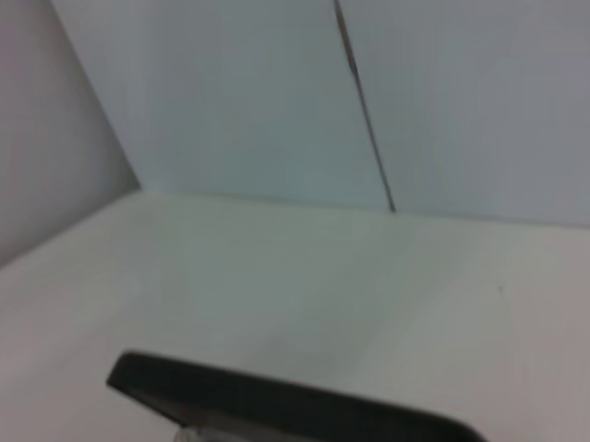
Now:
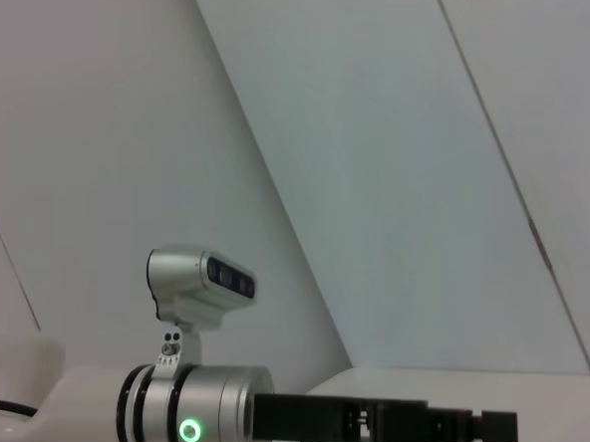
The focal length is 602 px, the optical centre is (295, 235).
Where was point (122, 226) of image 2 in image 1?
out of view
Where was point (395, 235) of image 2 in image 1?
[180, 42]
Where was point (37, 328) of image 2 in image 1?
out of view
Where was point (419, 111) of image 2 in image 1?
out of view
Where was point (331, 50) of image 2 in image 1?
out of view
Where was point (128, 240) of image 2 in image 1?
out of view
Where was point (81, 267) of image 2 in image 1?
out of view
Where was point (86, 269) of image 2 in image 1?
out of view
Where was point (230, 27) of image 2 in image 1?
out of view
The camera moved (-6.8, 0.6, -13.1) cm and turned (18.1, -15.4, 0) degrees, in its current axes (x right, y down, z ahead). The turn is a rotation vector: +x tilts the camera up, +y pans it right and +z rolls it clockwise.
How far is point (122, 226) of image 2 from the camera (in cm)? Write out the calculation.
Match in image 1: out of view, so can't triangulate
Depth ≈ 79.9 cm
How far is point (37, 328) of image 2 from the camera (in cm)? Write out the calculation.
Match in image 1: out of view, so can't triangulate
Depth ≈ 73.4 cm
